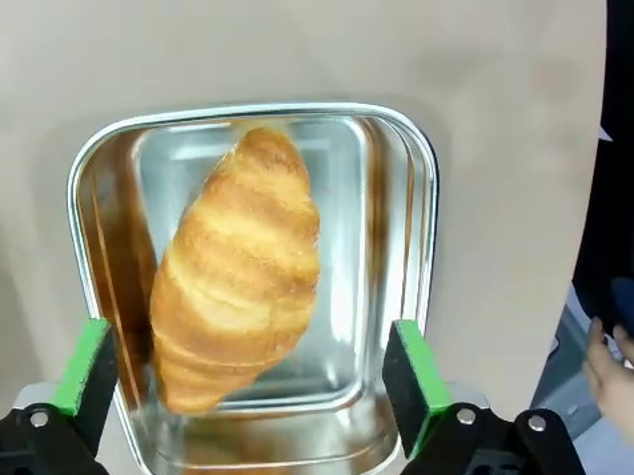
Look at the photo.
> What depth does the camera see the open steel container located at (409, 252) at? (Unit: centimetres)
approximately 18.4 cm
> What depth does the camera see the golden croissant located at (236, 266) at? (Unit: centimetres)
approximately 17.4 cm
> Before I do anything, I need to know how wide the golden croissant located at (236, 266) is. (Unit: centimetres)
approximately 6.4 cm
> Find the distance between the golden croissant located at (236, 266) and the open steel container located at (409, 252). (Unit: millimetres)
approximately 69 mm
